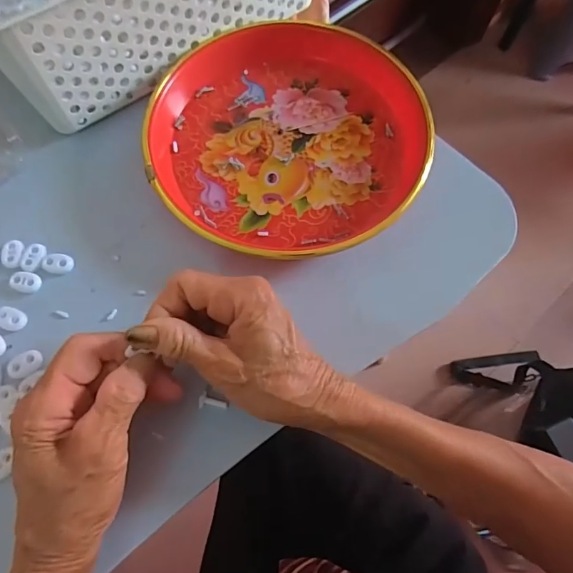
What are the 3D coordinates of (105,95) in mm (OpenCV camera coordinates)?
(-146, -154, 355)

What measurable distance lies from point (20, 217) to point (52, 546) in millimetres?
238

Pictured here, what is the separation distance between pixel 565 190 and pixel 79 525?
1.577 meters

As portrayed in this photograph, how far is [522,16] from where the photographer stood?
138.7 centimetres

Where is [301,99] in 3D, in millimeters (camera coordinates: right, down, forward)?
(13, -162, 379)

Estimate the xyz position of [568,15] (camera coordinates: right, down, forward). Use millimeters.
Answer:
(834, -802, 1296)

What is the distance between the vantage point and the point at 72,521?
0.212 meters

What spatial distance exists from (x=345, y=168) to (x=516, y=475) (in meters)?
0.242

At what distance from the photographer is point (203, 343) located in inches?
9.49

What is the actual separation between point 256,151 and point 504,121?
140.1 centimetres

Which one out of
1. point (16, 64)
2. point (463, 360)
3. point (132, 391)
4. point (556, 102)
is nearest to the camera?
point (132, 391)

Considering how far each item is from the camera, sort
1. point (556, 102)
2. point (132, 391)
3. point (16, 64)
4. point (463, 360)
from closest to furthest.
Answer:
1. point (132, 391)
2. point (16, 64)
3. point (463, 360)
4. point (556, 102)

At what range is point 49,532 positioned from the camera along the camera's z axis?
210mm

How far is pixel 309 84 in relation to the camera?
1.267ft

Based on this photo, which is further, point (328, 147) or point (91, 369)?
point (328, 147)

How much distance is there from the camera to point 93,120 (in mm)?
366

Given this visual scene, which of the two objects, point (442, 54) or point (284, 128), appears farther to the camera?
point (442, 54)

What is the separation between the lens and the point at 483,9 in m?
1.425

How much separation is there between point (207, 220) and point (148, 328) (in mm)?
126

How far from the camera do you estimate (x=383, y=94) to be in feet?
1.227

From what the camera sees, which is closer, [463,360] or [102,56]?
[102,56]

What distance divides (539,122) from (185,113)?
1.446 m

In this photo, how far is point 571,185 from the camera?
138.5cm
